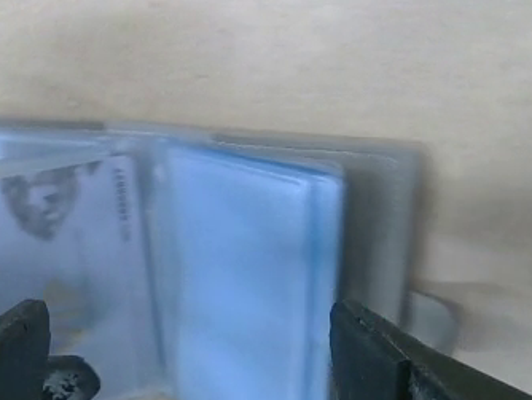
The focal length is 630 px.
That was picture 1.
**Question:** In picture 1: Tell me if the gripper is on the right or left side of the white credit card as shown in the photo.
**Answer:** right

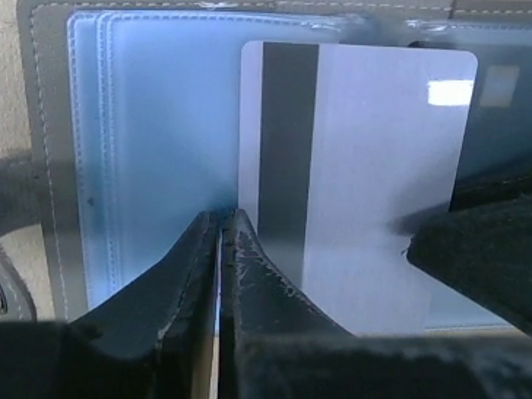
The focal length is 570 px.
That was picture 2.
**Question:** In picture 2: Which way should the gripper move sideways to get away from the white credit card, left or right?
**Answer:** left

